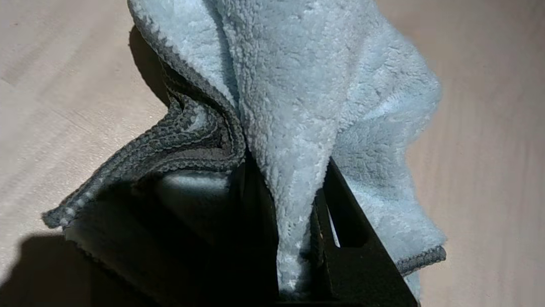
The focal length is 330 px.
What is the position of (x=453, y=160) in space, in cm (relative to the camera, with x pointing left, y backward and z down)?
(-9.0, -16.3, 0.4)

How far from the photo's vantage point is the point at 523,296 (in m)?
0.156

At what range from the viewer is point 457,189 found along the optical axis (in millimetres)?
159

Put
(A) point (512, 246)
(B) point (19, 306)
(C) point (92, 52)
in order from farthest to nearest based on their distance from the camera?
(A) point (512, 246) > (C) point (92, 52) > (B) point (19, 306)

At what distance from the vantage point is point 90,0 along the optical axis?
0.123 m

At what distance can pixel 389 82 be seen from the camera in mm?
133

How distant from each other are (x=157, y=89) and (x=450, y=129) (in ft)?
0.469

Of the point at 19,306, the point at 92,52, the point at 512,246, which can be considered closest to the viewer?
the point at 19,306

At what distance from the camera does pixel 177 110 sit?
120mm

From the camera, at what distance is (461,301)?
0.471 feet

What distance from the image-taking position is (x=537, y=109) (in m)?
0.196

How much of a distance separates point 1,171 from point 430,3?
0.711ft

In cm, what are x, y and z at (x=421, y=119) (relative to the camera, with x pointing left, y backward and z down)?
(-6.2, -13.8, -1.4)

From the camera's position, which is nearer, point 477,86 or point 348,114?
point 348,114

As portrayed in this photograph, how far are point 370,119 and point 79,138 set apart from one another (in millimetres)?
109

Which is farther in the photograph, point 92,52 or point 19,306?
point 92,52

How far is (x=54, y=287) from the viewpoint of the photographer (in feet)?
0.323

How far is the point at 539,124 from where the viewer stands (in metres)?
0.193

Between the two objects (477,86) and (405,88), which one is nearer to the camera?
(405,88)

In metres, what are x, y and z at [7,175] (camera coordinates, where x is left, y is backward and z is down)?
(0.085, -0.099, 0.007)

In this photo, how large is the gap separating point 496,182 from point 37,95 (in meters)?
0.209

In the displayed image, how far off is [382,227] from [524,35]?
0.575 feet

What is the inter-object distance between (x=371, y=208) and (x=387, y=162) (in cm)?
2.0
